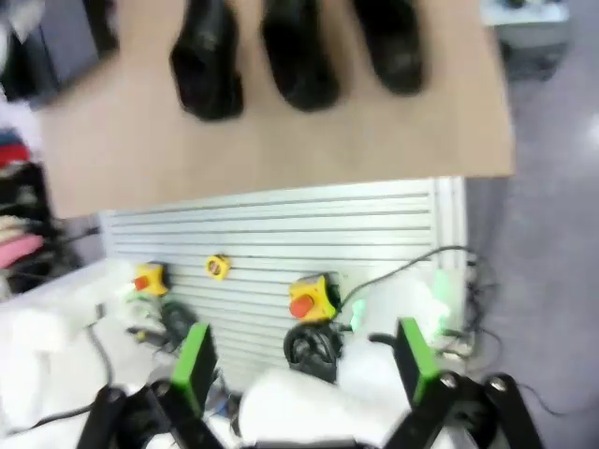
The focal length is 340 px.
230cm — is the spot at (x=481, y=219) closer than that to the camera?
Yep
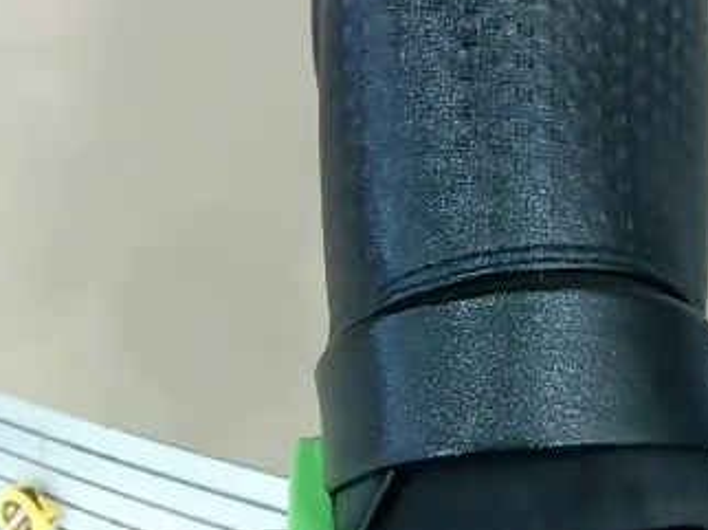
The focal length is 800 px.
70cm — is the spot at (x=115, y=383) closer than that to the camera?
Yep
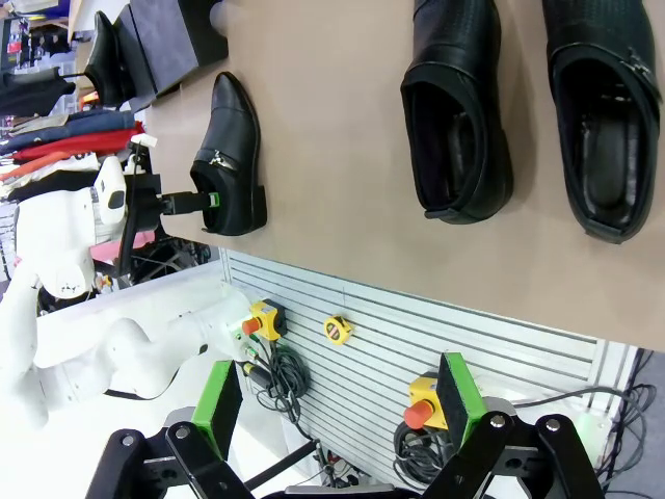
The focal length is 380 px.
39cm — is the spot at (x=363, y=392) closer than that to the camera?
Nope
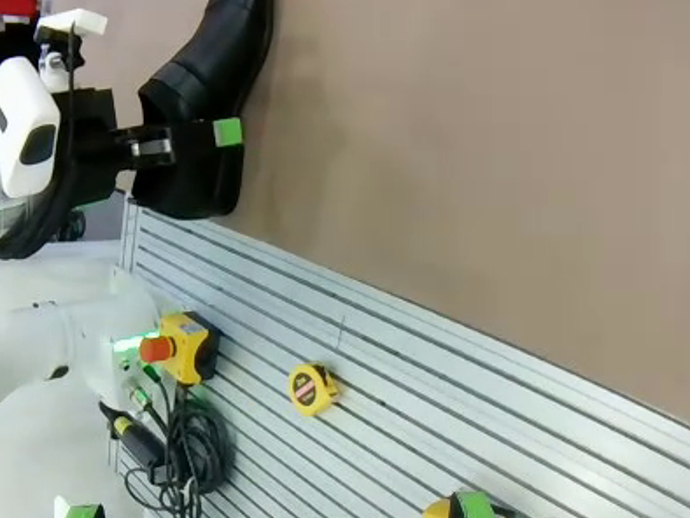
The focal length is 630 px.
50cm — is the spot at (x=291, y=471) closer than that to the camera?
Nope
